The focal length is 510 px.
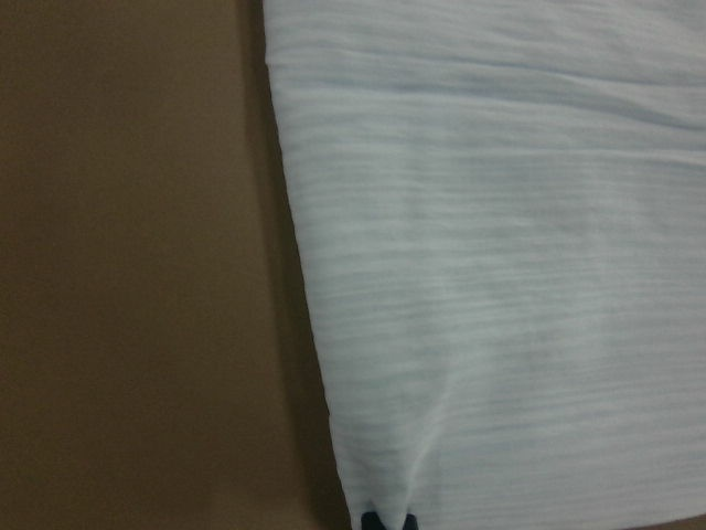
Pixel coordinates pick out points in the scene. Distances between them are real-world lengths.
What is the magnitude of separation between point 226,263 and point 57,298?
1.78 inches

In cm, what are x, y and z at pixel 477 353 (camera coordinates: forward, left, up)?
(15.9, -3.8, -2.7)

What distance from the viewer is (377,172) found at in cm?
15.6

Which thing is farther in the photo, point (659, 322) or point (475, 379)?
point (659, 322)

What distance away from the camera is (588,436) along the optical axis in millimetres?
169

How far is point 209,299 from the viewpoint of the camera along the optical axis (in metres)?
0.15

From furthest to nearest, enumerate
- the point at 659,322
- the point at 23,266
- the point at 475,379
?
the point at 659,322, the point at 475,379, the point at 23,266

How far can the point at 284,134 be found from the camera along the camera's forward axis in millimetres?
151

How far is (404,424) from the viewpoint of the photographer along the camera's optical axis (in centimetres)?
14.4

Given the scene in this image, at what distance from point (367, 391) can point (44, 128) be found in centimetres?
11.5

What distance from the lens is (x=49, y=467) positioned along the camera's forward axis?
13.4cm

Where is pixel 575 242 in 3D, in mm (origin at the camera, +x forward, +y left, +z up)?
(175, -76, 9)

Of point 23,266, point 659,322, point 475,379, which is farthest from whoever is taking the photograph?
point 659,322

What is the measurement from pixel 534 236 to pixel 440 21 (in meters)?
0.08

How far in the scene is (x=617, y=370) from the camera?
17.4 centimetres

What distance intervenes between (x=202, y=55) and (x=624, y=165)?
14.7 centimetres

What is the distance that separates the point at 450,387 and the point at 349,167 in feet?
0.24

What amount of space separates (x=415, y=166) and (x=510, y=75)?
0.05 m

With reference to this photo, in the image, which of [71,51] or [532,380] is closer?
[71,51]

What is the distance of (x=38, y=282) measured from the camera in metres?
0.14

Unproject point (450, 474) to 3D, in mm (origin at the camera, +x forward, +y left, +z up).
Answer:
(151, -29, -61)

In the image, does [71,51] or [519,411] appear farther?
[519,411]

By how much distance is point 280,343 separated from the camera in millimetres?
151
